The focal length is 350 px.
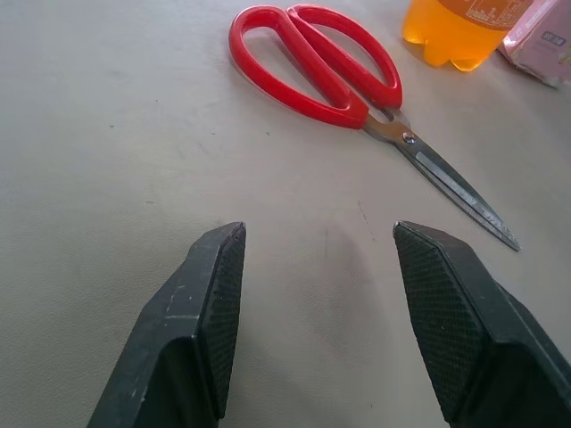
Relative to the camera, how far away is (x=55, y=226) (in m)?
0.10

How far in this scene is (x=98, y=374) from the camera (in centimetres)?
8.1

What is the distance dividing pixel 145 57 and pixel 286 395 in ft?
0.46

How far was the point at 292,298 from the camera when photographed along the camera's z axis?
10.5 cm

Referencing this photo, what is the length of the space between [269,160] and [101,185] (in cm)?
5.8

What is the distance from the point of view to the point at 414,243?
9.2cm

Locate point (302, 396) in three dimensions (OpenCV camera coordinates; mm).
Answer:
(4, 47, 90)

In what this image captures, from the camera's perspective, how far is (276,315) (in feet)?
0.33

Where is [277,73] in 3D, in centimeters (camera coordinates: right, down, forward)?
(-0.4, -6.7, 16.5)

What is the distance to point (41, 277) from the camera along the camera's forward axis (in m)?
0.09

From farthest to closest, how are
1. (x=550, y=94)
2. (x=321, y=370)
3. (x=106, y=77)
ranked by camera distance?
(x=550, y=94), (x=106, y=77), (x=321, y=370)

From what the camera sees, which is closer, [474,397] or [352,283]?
[474,397]

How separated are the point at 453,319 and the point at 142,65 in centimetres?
14.4

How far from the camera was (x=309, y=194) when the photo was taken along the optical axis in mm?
129

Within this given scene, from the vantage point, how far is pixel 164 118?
0.13 meters

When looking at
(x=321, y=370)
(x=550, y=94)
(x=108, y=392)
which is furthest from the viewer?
(x=550, y=94)

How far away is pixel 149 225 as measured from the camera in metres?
0.10

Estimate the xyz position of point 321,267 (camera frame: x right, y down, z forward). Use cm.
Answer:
(1.2, 1.7, 11.4)

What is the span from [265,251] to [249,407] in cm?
4.4

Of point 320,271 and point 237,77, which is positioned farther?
point 237,77

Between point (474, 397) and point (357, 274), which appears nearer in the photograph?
point (474, 397)

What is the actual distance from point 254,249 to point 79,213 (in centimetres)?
5.2

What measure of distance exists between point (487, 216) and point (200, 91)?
0.13m
